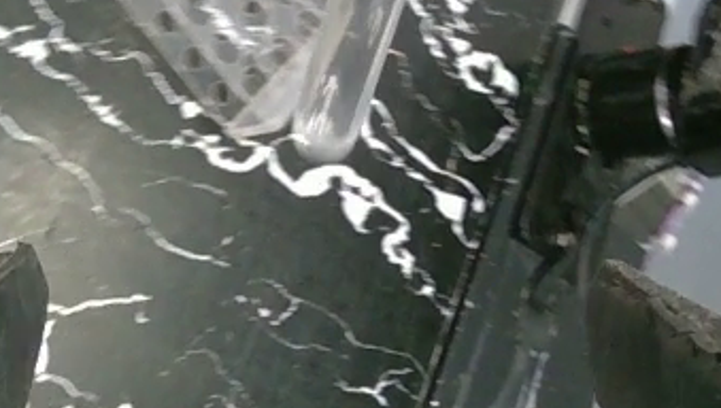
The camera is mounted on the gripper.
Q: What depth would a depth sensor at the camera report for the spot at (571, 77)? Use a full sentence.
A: The z-distance from the camera to the spot at (571, 77) is 52.9 centimeters.
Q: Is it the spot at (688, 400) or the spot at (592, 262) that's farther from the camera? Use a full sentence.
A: When the spot at (688, 400) and the spot at (592, 262) are compared by camera distance, the farther is the spot at (592, 262).
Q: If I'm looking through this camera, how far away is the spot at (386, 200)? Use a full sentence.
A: From the viewpoint of this photo, the spot at (386, 200) is 44.8 centimeters away.
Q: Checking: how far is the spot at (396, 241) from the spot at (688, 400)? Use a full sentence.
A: Measured in 3D, the distance from the spot at (396, 241) to the spot at (688, 400) is 34.2 centimeters.
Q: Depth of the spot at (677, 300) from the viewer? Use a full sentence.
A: The camera is separated from the spot at (677, 300) by 12.1 centimeters.
